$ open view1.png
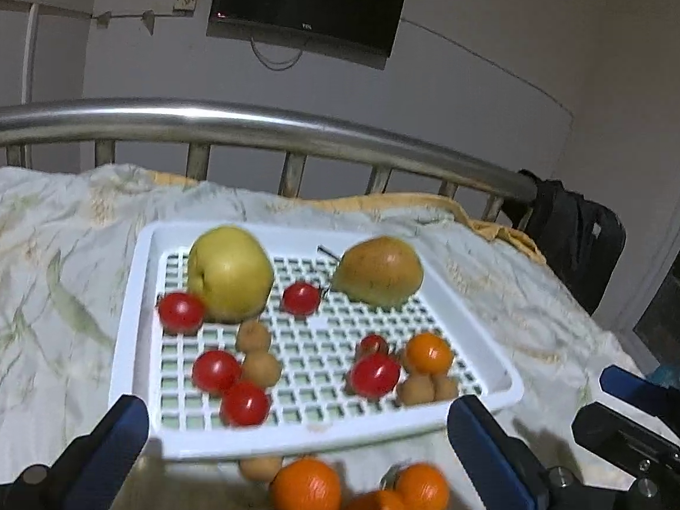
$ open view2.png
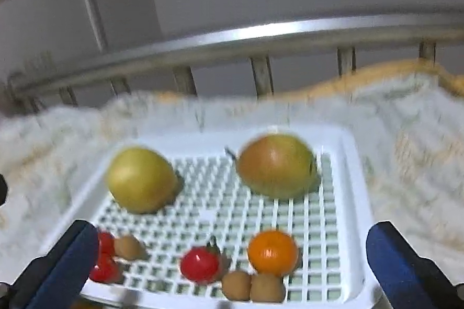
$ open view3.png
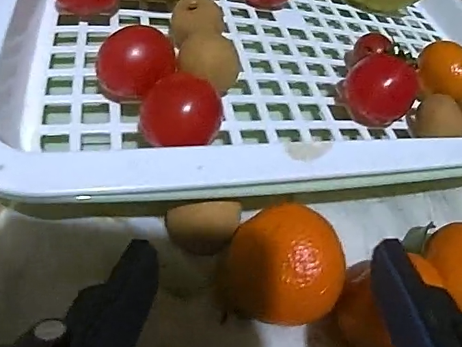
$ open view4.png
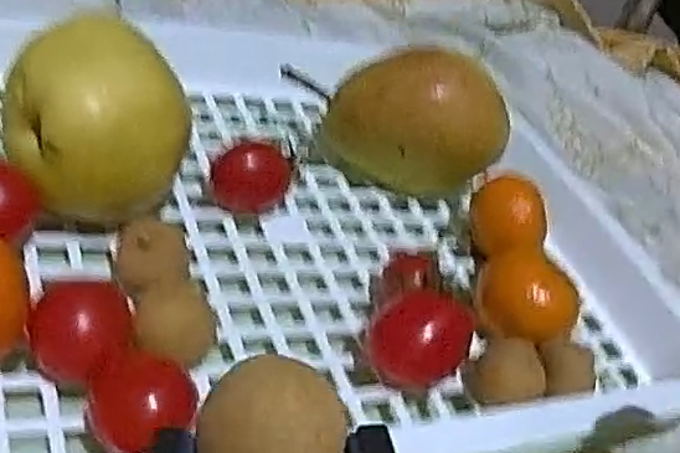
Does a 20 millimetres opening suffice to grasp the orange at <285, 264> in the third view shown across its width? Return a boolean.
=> False
